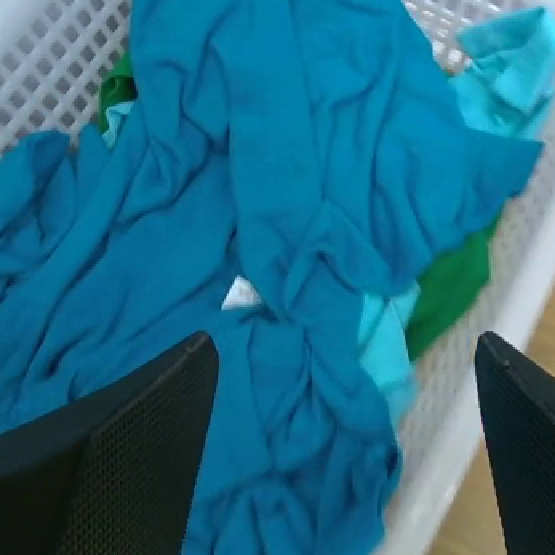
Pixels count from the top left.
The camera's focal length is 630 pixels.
Please report the left/right offset of the cloth located at [291, 85] from the gripper.
left 3.0 centimetres
Is the cloth located at [291, 85] beyond where the jaws end up after a 8 centimetres advance along their pointing direction?
yes
